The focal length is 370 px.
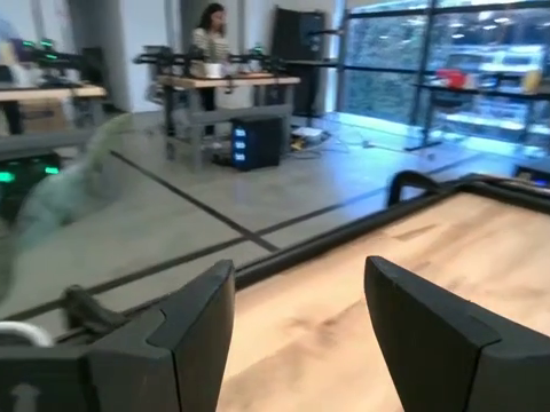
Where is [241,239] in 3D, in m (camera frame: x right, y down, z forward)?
(-0.213, 0.211, 2.308)

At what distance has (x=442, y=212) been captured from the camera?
2.145ft

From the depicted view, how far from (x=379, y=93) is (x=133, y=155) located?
3.405 m

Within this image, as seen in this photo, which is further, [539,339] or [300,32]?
[300,32]

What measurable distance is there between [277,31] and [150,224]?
2865 mm

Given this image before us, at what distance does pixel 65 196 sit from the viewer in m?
0.198

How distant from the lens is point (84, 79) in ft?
8.688

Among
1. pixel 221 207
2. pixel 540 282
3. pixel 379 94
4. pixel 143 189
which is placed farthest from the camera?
pixel 379 94

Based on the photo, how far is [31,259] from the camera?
2.003 meters

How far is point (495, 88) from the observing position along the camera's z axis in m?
3.925

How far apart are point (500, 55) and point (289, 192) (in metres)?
3.041

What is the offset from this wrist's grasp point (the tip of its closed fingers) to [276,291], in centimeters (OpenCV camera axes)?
(-0.5, 7.6, 30.7)

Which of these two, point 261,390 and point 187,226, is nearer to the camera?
point 261,390

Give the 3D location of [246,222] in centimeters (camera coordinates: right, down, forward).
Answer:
(-19.5, 11.5, 255.0)

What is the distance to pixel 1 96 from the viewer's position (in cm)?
213.2

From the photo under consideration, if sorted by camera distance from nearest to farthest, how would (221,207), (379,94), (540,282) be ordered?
(540,282) < (221,207) < (379,94)

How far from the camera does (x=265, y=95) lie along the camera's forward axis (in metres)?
4.059

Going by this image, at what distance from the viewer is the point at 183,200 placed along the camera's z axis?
2.872 meters

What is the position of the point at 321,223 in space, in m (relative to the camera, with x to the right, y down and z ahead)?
(0.317, 0.123, 2.576)

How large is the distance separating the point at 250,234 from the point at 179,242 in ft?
1.470

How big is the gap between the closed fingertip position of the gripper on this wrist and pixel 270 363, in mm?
240

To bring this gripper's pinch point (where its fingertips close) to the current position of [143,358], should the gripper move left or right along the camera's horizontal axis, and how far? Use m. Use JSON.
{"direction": "left", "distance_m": 0.024}

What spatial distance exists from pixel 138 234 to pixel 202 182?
1.068 m

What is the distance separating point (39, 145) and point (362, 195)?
2.389 m

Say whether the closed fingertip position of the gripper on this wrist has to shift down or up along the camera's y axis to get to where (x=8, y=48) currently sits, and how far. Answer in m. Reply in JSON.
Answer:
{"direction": "up", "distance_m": 1.155}

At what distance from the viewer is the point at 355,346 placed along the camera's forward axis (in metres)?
0.343

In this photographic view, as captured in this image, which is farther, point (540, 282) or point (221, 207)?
point (221, 207)
